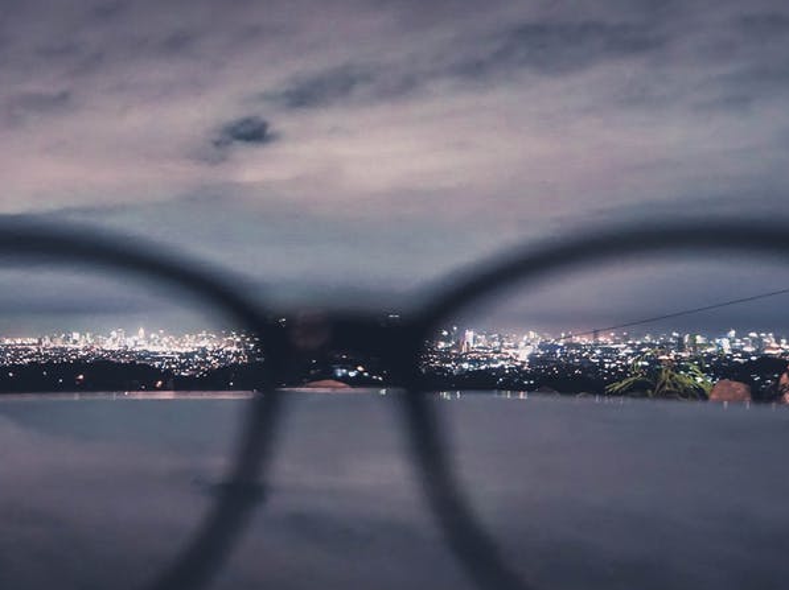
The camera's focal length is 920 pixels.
**Question:** How much distance separates the camera from the eyeglass nose bridge at (352, 341)? [centimeters] Number only.
**Answer:** 11.0

